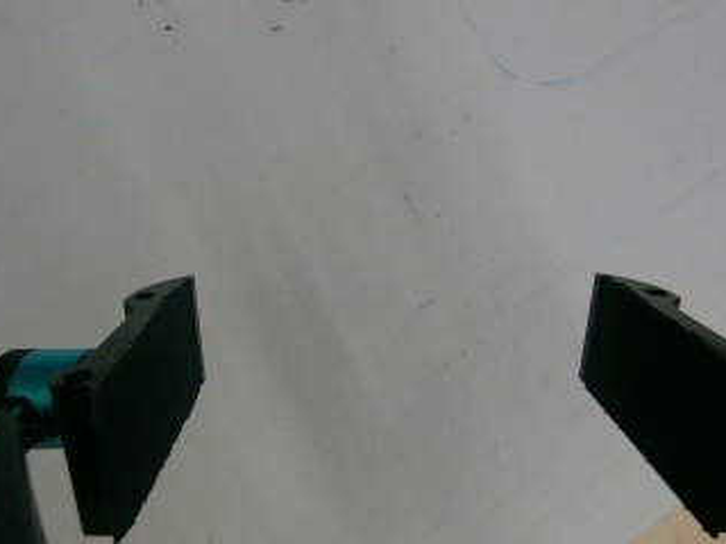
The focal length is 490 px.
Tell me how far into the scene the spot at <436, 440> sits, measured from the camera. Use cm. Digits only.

21.1

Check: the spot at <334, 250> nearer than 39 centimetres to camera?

Yes

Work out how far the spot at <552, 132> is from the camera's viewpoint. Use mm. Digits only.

221

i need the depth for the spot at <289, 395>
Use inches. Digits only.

7.8

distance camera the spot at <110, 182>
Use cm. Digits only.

18.2

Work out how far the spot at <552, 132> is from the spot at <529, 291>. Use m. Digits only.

0.071

